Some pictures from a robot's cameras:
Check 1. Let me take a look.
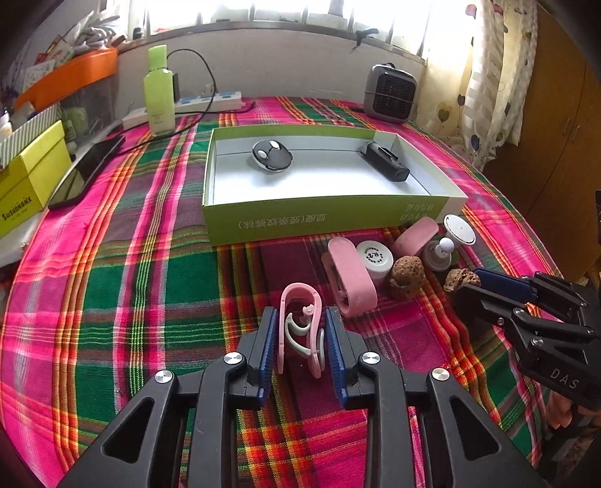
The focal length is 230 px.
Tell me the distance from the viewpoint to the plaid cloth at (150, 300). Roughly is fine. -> About 123 millimeters.
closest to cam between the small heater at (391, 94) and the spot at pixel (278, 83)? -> The small heater at (391, 94).
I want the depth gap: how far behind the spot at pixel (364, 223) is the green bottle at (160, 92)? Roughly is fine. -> About 59 millimeters.
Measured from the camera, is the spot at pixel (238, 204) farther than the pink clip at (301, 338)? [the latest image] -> Yes.
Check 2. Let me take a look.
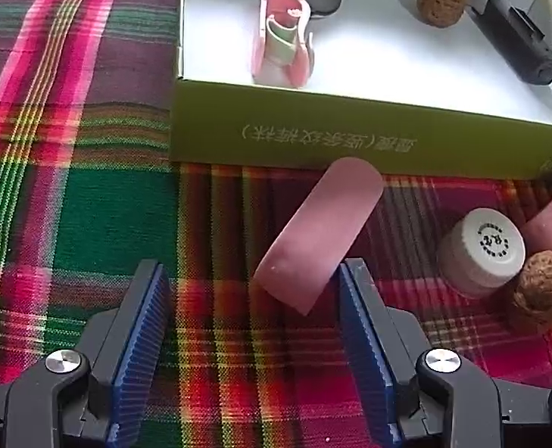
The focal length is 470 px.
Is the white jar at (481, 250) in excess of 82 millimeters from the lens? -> Yes.
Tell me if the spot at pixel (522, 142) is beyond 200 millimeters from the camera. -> No.
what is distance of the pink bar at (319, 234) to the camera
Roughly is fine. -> About 124 millimeters.
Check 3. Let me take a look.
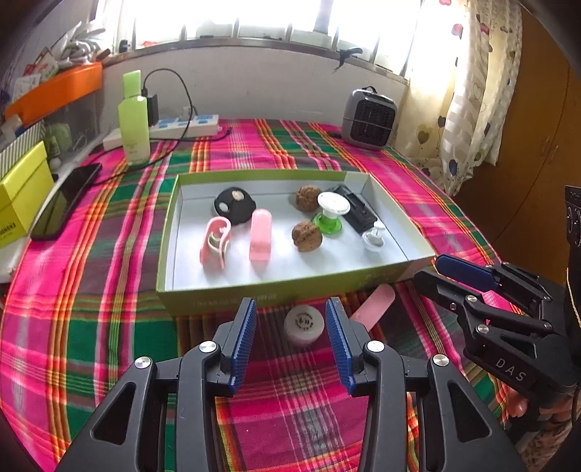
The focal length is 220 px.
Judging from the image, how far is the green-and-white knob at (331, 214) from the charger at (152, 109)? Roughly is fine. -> About 398 millimeters.
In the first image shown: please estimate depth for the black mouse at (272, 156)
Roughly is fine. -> About 213 millimeters.
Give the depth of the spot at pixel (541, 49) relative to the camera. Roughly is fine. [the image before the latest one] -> About 219 millimeters.
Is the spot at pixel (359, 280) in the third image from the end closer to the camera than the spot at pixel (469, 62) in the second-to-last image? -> Yes.
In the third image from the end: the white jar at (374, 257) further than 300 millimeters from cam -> No.
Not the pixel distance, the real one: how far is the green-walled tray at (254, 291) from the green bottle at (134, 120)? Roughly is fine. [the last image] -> About 313 millimeters.
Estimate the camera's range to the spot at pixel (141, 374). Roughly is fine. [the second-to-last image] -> About 91 millimeters.
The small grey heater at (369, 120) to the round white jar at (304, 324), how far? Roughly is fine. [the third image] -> About 438 millimeters.
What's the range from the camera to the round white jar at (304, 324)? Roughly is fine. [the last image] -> About 144 millimeters.
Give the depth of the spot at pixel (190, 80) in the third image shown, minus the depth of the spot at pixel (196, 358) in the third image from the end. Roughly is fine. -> 307 millimeters.
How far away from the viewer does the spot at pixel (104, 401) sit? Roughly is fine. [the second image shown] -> About 74 millimeters.
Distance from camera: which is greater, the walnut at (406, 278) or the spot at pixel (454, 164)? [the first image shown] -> The spot at pixel (454, 164).
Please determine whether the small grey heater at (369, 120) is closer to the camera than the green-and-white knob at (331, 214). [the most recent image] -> No.
